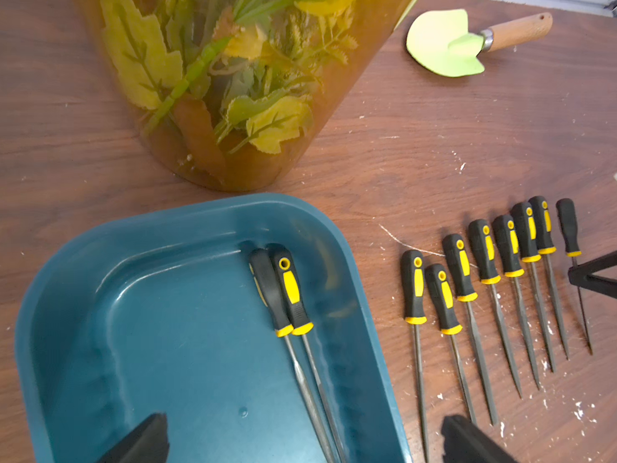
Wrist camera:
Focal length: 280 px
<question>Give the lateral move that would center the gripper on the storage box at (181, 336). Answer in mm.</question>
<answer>left: 82</answer>
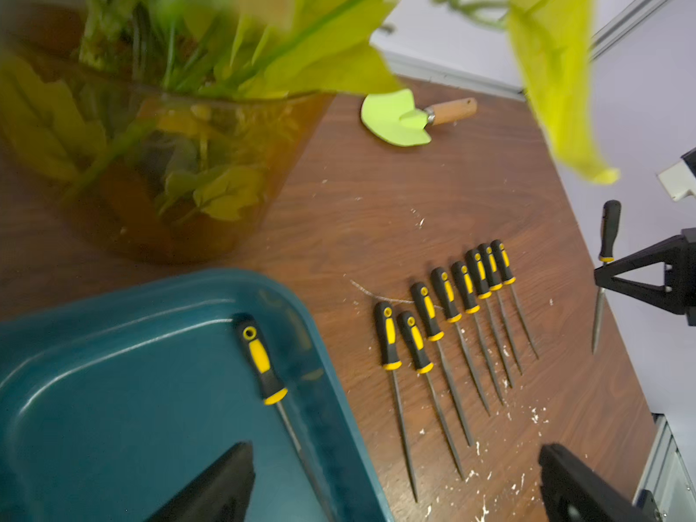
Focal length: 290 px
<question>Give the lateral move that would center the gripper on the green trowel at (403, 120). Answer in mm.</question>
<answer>right: 16</answer>
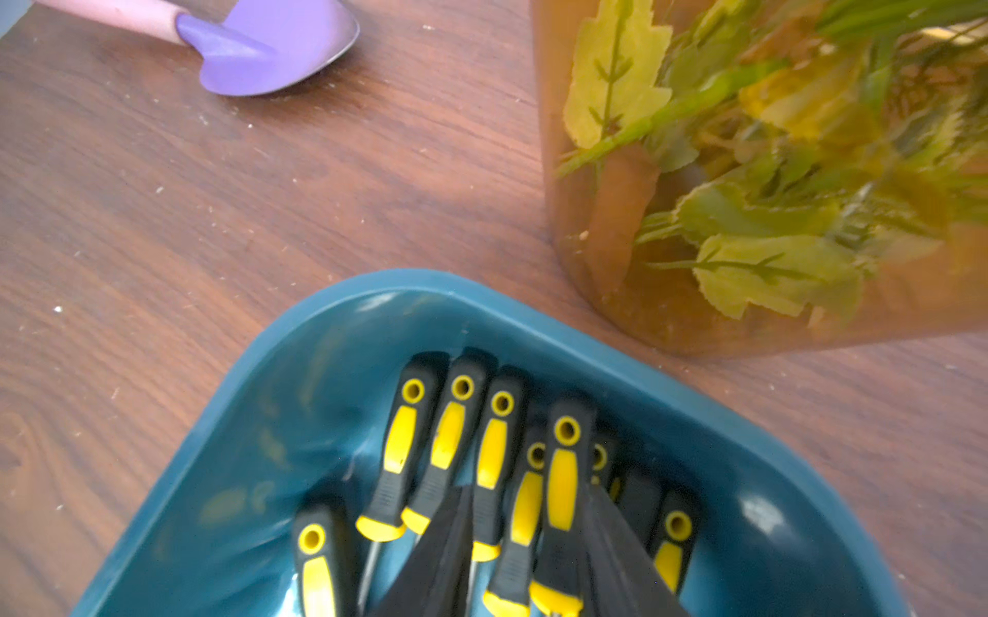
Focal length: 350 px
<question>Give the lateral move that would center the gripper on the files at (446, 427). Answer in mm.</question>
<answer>left: 23</answer>
